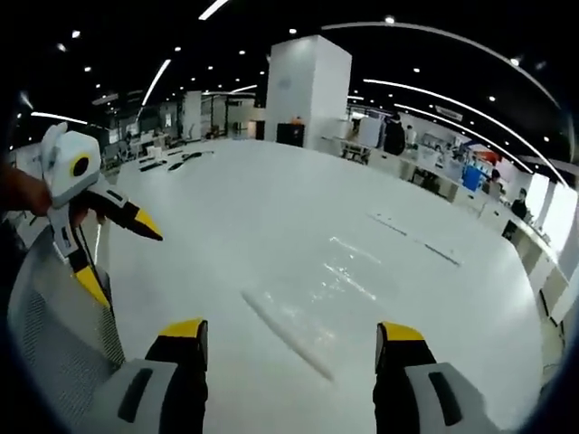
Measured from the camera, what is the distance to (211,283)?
0.263 meters

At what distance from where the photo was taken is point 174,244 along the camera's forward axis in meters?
0.324

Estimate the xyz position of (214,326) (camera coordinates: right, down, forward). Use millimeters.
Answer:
(-94, 116, 206)

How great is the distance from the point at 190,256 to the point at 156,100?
689.6 cm

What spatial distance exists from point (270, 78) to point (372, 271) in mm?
3329

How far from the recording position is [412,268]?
0.326 m

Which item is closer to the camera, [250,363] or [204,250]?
[250,363]

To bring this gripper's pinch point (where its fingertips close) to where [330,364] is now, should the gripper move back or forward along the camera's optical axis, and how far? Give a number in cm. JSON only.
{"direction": "forward", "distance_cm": 5.0}

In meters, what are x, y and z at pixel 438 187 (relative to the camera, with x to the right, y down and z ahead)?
(3.347, -1.057, 3.280)

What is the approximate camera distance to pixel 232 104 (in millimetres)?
5068

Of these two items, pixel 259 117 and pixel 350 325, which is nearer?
pixel 350 325

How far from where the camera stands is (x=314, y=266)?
317 millimetres

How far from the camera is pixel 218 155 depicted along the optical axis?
1.000 metres

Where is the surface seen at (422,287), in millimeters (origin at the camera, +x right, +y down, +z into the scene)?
(244, 98, 284)

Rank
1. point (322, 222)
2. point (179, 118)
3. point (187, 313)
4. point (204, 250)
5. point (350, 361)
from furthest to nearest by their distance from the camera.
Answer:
point (179, 118) → point (322, 222) → point (204, 250) → point (187, 313) → point (350, 361)

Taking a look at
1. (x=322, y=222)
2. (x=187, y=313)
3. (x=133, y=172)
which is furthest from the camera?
(x=133, y=172)

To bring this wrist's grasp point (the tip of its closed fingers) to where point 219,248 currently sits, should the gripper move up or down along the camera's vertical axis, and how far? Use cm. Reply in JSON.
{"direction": "up", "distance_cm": 3.0}

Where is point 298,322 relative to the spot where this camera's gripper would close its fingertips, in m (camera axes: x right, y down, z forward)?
(-0.001, 0.057, 0.099)

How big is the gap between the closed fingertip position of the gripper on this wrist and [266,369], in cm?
10.8

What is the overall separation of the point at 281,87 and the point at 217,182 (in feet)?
8.803

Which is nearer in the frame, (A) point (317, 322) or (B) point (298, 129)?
(A) point (317, 322)

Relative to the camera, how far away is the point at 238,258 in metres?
0.315

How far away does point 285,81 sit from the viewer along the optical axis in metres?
2.224

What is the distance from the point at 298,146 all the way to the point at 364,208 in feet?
7.449

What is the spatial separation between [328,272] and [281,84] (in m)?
3.095

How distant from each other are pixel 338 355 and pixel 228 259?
0.226 m

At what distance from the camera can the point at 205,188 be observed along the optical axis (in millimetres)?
559
